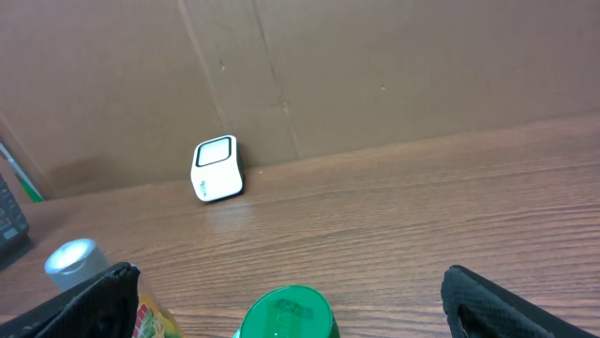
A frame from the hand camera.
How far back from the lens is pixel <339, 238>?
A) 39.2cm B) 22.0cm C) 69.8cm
A
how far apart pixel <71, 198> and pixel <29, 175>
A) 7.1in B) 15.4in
A
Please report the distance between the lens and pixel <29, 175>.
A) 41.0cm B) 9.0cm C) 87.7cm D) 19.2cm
C
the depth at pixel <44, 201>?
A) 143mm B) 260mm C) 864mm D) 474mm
C
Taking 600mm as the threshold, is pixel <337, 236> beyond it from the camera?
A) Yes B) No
B
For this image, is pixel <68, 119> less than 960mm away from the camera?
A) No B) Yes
B
